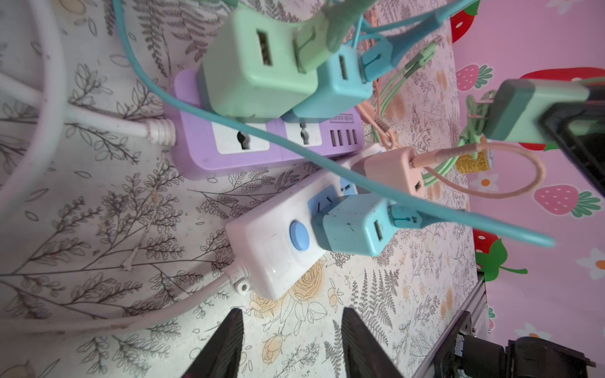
**Where would the purple power strip located at (200, 162) land, bottom or top, once the image is given a quarter-turn clockwise?**
Top.

**If this photo were mirrored left to right, would the purple power strip located at (200, 162) end up on the left half?**
No.

